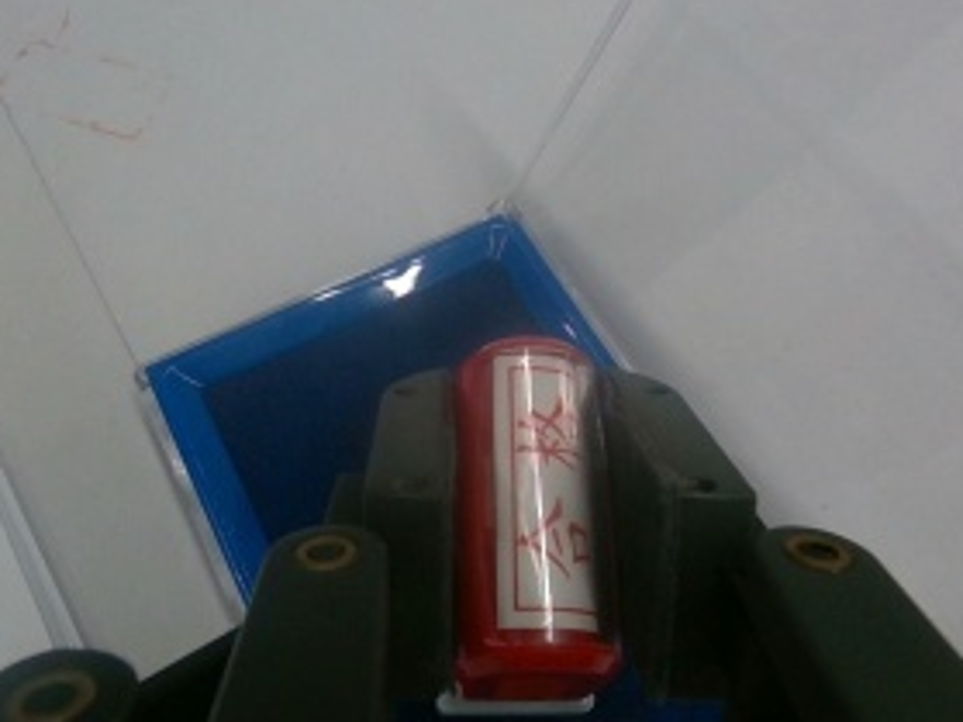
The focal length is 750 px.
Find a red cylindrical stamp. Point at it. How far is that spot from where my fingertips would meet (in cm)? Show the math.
Where the fingertips would meet: at (517, 436), depth ≈ 11.2 cm
Red cylindrical stamp: at (536, 651), depth ≈ 7.8 cm
Forward = object depth - fingertip depth = 7.8 - 11.2 = -3.4 cm
Right of the fingertips ≈ -0.1 cm
Down from the fingertips ≈ 2.0 cm
Straight-line distance = √(forward² + right² + down²) = √((-3.4)² + (-0.1)² + 2.0²) = 3.9 cm
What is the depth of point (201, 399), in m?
0.143
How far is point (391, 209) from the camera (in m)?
0.184
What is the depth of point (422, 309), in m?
0.154
